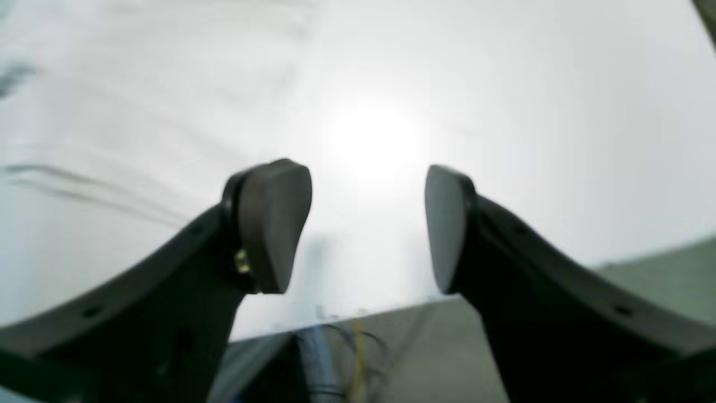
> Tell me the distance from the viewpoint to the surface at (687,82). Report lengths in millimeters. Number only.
231
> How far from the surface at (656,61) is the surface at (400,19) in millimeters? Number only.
201
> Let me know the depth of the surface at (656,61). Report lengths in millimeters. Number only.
233
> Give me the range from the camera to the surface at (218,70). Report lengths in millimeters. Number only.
257
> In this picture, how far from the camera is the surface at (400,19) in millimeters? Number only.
251
